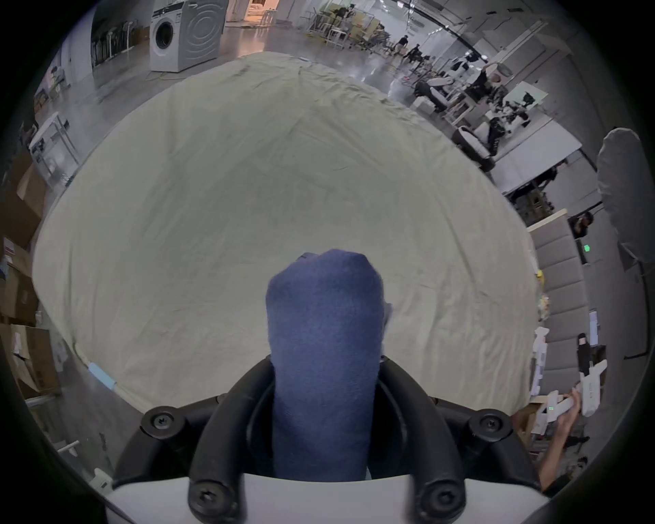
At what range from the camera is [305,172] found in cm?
30.1

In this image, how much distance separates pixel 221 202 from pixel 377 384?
0.273 m

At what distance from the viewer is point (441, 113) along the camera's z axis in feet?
8.295

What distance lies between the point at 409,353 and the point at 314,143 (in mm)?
410

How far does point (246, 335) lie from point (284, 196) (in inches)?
7.80

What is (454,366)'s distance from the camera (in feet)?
0.942

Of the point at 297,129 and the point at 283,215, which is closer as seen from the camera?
the point at 283,215

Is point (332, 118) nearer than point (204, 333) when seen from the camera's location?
No

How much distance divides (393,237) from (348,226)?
87mm

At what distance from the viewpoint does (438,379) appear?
266 mm

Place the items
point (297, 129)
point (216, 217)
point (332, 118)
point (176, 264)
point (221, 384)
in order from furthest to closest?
point (332, 118), point (297, 129), point (216, 217), point (176, 264), point (221, 384)

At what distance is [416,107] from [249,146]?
324.7 centimetres

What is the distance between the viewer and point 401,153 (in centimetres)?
43.6

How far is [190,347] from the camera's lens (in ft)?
0.558

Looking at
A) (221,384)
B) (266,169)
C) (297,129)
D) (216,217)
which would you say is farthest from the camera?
(297,129)

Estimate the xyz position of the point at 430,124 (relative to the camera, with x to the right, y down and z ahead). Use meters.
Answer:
(0.478, -0.642, 0.670)

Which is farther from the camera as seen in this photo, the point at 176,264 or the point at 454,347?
the point at 454,347

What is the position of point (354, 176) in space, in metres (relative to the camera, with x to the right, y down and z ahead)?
(0.050, -0.161, 0.337)

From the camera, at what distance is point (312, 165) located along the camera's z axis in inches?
12.24

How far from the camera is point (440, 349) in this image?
28.6cm

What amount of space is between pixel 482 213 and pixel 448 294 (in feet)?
1.500

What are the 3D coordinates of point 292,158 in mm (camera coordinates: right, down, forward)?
(-62, -182, 302)

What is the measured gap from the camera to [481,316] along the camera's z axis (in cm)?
35.9
